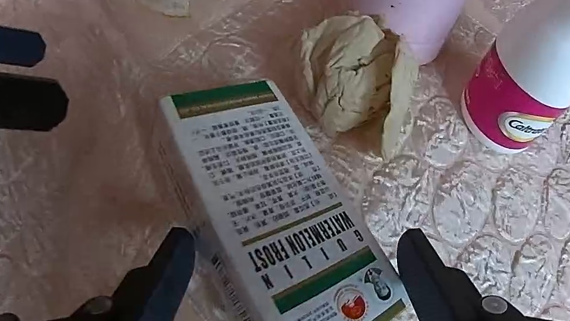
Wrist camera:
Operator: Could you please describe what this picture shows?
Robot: A white box with green and gold bands lies between dark gripper fingers on a shiny, textured pinkish surface, with a crumpled beige item and a pink-and-white bottle nearby.
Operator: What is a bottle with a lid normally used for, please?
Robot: Storing its contents
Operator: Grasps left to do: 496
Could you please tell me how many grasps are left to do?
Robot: 496 grasps
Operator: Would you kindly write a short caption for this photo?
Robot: A gripper reaches around a printed box on a pinkish textured surface.
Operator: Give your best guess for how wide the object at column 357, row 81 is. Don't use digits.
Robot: five centimetres
